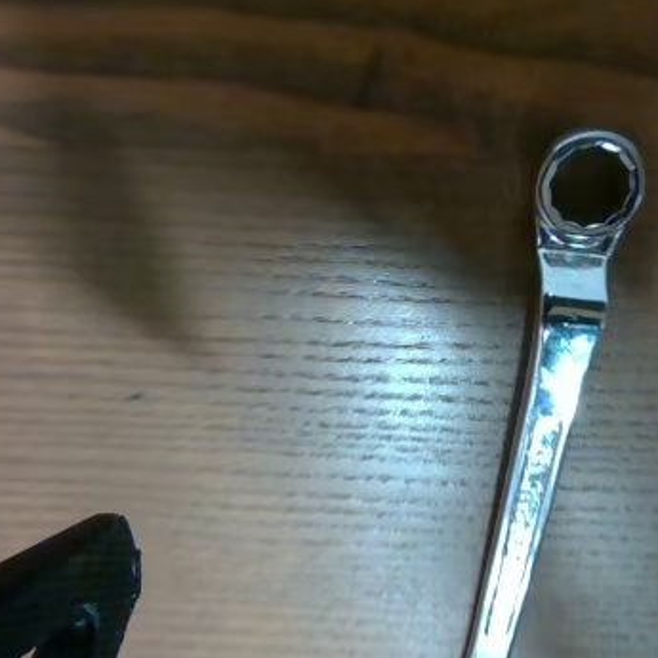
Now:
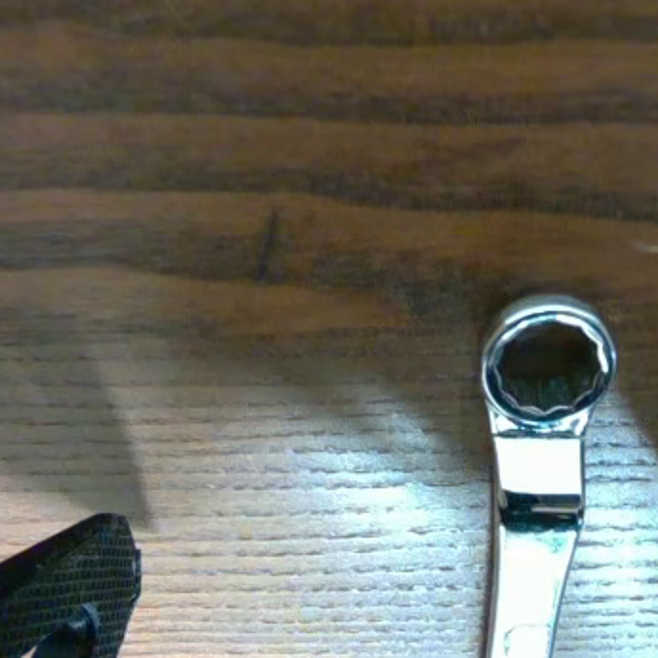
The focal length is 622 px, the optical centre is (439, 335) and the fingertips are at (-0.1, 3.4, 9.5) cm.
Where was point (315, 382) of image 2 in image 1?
[393, 202]
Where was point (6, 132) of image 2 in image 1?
out of view
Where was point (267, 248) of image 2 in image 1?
[369, 78]
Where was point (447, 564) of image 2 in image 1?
[482, 379]
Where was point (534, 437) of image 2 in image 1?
[572, 251]
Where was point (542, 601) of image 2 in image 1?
[568, 396]
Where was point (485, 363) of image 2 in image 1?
[538, 184]
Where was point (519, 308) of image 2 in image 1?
[572, 134]
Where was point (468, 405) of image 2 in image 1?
[515, 231]
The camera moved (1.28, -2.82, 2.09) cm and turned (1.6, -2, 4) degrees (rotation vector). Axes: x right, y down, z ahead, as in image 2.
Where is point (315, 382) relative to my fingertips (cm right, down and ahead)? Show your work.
Match in image 1: (393, 202)
Lens distortion: small
Corrected for the turn = (393, 202) rotated by (-1.6, 2, -4) degrees = (406, 223)
Parallax in y = 223 - 382 = -159 px
Pixels from centre = 223 - 335 = -112 px
Depth = (focal length * move down - pixels from centre * move ahead) / parallax = (622 * (-2.82) - (-112) * 2.09) / (-159) = (-1754.04 - (-234.08)) / (-159) = -1519.96 / (-159) = 9.6 cm
Right of the camera = (x - centre x) * depth / focal length = (315 - 439) * 9.6 / 622 = -1.9 cm
Down from the camera = (y - centre y) * depth / focal length = (382 - 335) * 9.6 / 622 = 0.7 cm
From the fingertips = (right, down, depth) - fingertips = (-1.9, 0.7, 9.6) - (-0.1, 3.4, 9.5) = (-1.8, -2.7, 0.1) cm
Is that point where the fingertips would close? no
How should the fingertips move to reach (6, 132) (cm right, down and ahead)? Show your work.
Match in image 1: out of view, so can't triangulate
Depth by eye ≈ 8.0 cm
Right of the camera = (x - centre x) * depth / focal length = (6 - 439) * 8.0 / 622 = -5.6 cm
Down from the camera = (y - centre y) * depth / focal length = (132 - 335) * 8.0 / 622 = -2.6 cm
From the fingertips = (right, down, depth) - fingertips = (-5.6, -2.6, 8.0) - (-0.1, 3.4, 9.5) = (-5.5, -6.0, -1.5) cm
Is that point where the fingertips would close? no
